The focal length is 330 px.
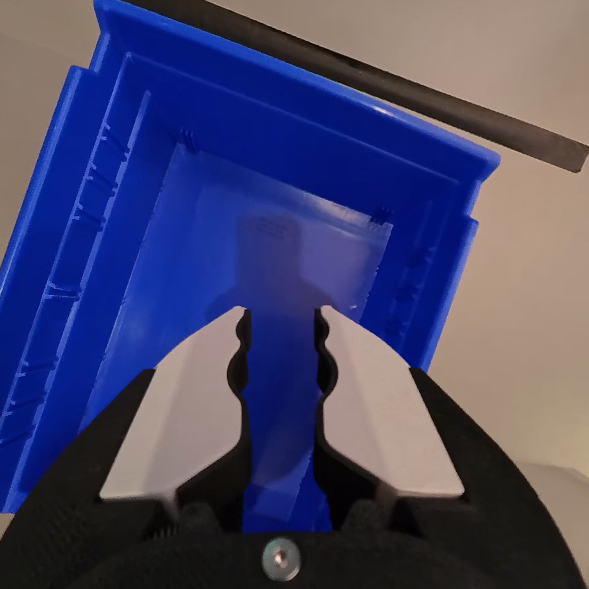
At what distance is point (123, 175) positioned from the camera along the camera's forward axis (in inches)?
8.47

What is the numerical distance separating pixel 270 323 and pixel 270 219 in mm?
83

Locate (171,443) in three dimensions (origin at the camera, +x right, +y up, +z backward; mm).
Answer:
(-28, -34, -69)

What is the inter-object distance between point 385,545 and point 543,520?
0.03 metres

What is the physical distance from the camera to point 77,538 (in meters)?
0.05

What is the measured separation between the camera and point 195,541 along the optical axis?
0.05 meters

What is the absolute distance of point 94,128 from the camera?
0.18 metres

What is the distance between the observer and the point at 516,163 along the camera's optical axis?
0.29 m

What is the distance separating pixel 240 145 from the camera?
244 mm

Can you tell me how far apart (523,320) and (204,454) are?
302 millimetres

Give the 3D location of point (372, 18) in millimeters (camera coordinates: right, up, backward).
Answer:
(61, 216, -291)

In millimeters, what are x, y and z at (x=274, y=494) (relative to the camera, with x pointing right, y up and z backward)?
(-17, -166, -253)

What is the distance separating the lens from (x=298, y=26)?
286mm

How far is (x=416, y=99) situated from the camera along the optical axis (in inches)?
11.38

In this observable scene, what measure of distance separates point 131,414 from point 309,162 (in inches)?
8.01

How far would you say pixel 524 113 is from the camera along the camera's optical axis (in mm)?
295

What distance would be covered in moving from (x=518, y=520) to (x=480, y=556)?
11mm
